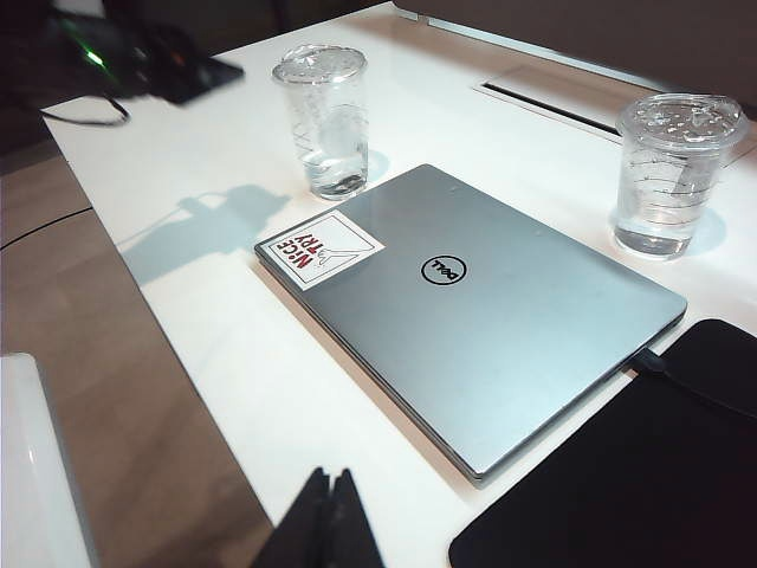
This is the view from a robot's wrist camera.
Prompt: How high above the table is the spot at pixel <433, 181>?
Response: Its height is 0.7 in.

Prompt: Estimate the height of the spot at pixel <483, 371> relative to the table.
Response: Its height is 0.7 in.

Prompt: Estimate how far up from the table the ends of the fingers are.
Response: The drop is 9.6 in.

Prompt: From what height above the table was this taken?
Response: It's 13.1 in up.

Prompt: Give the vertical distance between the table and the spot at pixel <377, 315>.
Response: It's 0.6 in up.

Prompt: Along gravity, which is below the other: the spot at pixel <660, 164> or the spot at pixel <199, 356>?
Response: The spot at pixel <199, 356> is lower.

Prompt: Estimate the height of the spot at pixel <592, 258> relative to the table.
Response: Its height is 0.8 in.

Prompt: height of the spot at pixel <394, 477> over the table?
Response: Its height is 0.0 in.

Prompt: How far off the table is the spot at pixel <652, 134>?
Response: Its height is 4.7 in.

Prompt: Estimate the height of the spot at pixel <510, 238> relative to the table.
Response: It's 0.7 in up.

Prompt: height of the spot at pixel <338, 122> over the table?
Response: It's 3.6 in up.

